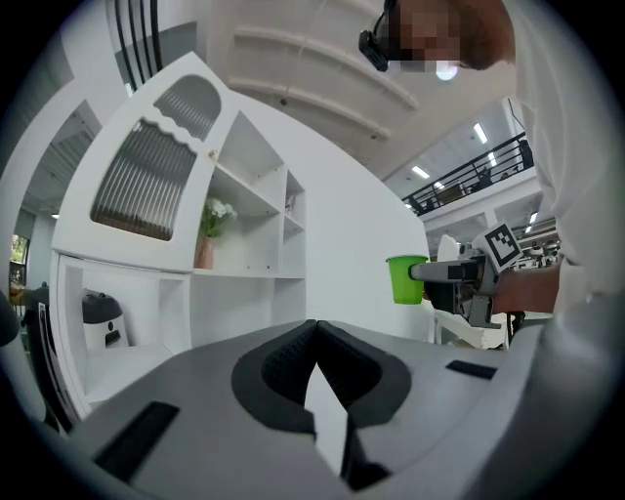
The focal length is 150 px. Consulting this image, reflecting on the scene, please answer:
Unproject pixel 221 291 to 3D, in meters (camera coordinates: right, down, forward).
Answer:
(-0.526, 0.249, 0.739)

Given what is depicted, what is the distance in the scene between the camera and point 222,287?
748 millimetres

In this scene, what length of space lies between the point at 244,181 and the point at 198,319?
811 millimetres

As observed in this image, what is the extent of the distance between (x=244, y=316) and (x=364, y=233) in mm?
1272

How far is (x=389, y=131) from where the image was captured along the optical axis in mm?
3481

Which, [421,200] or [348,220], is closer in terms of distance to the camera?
[348,220]

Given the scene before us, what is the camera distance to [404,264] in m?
0.21

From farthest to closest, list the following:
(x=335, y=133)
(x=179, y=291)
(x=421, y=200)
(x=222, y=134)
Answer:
(x=421, y=200), (x=335, y=133), (x=222, y=134), (x=179, y=291)

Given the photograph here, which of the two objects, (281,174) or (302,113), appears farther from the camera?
(302,113)

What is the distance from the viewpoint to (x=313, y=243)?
114.1 centimetres

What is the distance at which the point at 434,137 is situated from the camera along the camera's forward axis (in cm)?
295.1

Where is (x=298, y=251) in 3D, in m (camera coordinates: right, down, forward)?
(-0.101, 0.025, 0.959)

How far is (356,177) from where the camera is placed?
65.09 inches

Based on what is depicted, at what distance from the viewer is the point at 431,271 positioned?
0.597ft

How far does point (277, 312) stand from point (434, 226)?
474.3cm

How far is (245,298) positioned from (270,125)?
5.473ft

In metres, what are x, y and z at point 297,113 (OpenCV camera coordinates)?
(-0.417, -3.403, 2.964)

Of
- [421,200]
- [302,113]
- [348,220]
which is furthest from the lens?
[421,200]

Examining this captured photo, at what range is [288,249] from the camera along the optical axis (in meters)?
0.98

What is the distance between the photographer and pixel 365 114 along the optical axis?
10.219 ft

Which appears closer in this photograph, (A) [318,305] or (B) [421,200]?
(A) [318,305]

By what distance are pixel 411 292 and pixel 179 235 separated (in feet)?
1.55

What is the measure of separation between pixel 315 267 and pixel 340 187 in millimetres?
887
